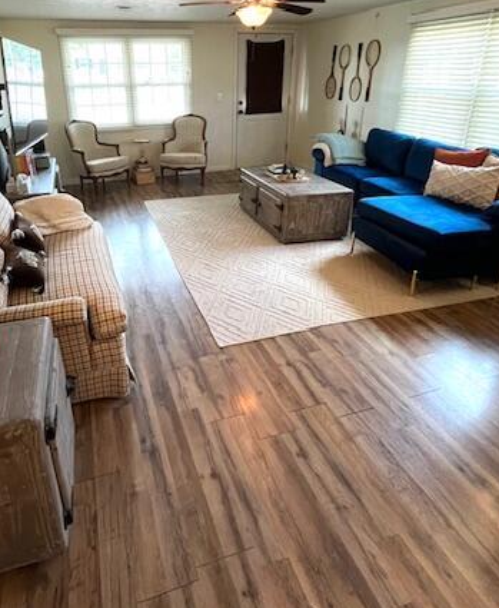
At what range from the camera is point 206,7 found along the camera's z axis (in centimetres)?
473

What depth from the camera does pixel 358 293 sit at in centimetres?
343

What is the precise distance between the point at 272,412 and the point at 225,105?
6.07 m

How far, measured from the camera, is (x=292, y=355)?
2.67 m

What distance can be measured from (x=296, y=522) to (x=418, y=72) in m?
4.96

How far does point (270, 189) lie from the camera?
14.4ft

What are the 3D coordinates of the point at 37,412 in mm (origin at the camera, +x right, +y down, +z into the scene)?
(-648, 330, 1288)

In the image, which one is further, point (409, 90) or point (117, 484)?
point (409, 90)

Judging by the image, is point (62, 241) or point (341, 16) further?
point (341, 16)

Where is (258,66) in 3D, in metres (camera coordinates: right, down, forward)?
(0.12, -3.82, 6.87)

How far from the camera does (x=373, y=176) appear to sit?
4.91 meters

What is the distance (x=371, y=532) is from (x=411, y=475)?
36 centimetres

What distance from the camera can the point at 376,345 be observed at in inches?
111

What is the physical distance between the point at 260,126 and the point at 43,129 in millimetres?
3778

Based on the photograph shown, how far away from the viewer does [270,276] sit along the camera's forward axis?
11.9 ft

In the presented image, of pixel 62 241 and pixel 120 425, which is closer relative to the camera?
pixel 120 425

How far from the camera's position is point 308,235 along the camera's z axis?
434cm

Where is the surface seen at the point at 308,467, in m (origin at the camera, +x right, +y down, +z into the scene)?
(0.24, 0.69, 1.94)

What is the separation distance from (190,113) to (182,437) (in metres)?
6.01

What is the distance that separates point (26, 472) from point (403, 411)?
68.9 inches

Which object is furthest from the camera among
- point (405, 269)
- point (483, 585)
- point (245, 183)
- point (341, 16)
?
point (341, 16)

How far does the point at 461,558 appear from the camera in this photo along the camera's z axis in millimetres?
1632

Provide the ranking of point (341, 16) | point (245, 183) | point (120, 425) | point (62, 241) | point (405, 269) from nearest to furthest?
1. point (120, 425)
2. point (62, 241)
3. point (405, 269)
4. point (245, 183)
5. point (341, 16)
